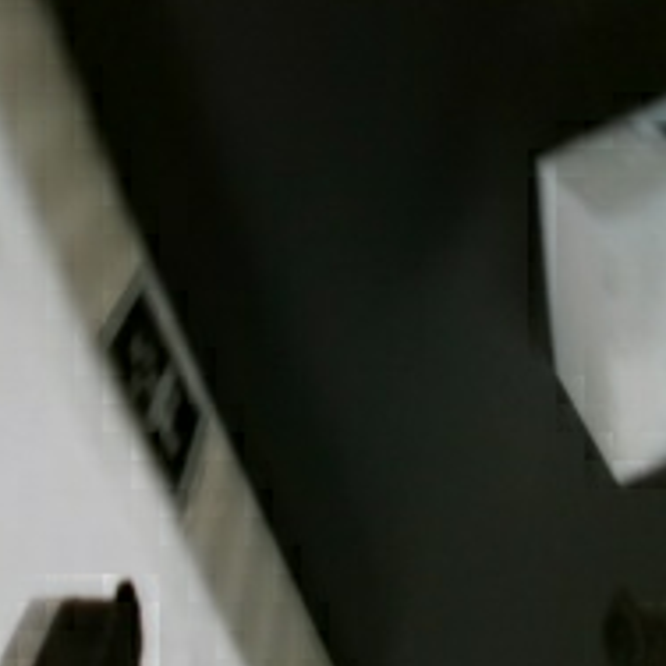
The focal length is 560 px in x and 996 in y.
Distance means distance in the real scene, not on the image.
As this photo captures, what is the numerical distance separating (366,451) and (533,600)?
5.0 cm

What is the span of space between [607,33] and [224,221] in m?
0.083

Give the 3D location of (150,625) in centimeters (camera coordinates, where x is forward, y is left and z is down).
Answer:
(14.0, 4.6, 4.1)

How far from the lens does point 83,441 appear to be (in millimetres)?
129

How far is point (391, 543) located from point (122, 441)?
68 millimetres

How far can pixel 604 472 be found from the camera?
0.136 metres

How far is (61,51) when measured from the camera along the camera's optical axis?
113 millimetres

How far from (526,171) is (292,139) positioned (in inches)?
2.00

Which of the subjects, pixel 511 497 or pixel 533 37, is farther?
pixel 511 497

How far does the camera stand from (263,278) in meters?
0.125

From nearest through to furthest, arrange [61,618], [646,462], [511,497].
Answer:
[61,618], [646,462], [511,497]

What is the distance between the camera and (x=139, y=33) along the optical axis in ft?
0.373

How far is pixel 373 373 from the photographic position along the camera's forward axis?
0.424ft

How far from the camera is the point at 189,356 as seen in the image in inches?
4.95

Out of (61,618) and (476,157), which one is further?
(476,157)

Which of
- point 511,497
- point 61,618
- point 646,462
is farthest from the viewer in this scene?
point 511,497

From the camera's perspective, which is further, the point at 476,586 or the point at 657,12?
the point at 476,586

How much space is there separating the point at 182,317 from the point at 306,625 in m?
0.053

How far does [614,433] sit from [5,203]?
0.108m

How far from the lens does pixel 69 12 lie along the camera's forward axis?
11.3 cm

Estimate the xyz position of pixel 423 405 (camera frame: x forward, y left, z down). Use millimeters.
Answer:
(131, -21, 10)

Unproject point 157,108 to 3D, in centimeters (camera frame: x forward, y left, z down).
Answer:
(11.7, 3.6, -2.6)

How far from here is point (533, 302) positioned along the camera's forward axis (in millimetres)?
128
